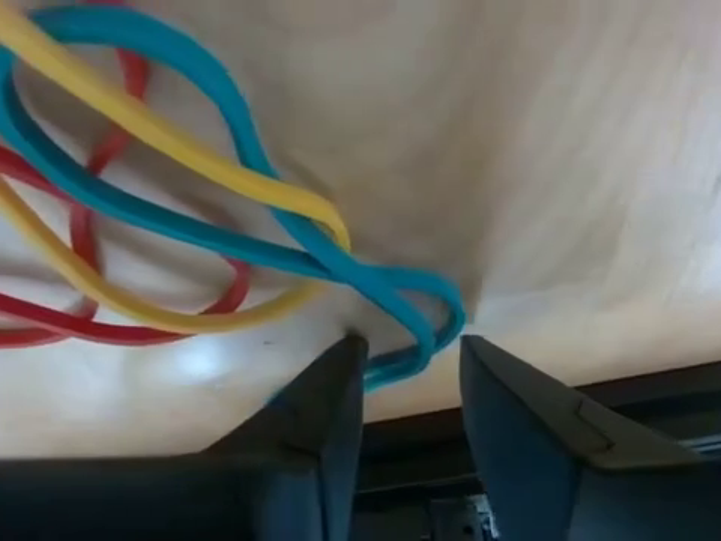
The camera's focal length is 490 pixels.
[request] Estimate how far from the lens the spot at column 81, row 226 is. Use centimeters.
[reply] 8.2
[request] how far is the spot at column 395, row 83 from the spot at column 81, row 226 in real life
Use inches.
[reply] 2.3
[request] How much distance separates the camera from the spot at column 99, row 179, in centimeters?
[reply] 7.3
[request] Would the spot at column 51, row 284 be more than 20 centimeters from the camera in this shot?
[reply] nope
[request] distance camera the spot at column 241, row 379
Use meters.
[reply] 0.128
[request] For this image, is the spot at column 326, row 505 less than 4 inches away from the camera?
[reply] yep
